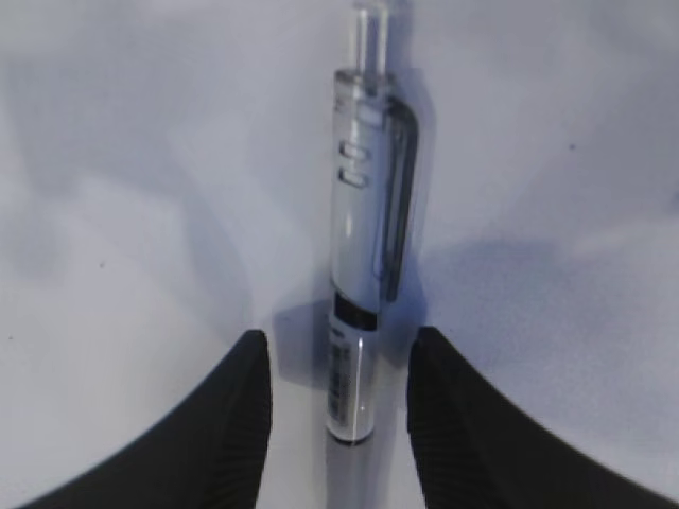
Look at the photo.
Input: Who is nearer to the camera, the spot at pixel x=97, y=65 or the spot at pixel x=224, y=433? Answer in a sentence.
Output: From the camera's viewpoint, the closer of the spot at pixel x=97, y=65 and the spot at pixel x=224, y=433 is the spot at pixel x=224, y=433.
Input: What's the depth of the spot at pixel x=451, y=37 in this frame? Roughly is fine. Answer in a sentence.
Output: Seen from the camera, the spot at pixel x=451, y=37 lies at a depth of 92 mm.
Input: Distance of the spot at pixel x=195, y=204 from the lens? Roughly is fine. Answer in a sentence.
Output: Along the camera's viewing axis, the spot at pixel x=195, y=204 is 111 mm out.
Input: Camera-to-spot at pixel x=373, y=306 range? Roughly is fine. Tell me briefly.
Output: The spot at pixel x=373, y=306 sits 109 mm from the camera.
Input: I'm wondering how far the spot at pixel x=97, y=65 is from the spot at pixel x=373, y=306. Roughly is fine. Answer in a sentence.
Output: Going straight from the spot at pixel x=373, y=306 to the spot at pixel x=97, y=65 covers 72 mm.
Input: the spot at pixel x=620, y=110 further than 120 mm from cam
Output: nope
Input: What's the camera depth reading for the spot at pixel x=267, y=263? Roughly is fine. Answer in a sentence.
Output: As far as I can tell, the spot at pixel x=267, y=263 is 116 mm from the camera.
